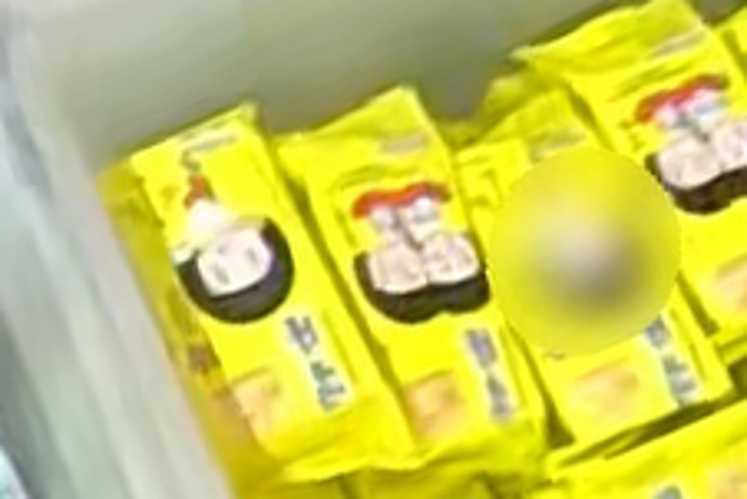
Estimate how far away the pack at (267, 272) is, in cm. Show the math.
Edges: (177, 132), (346, 474)
Physical span ≈ 10.5 cm
Apparent span = sqrt((346 - 177)^2 + (474 - 132)^2) = 381 px
Focal length ≈ 2100 px
Depth = focal length * physical span / apparent span = 2100 * 10.5 / 381 = 57.9 cm
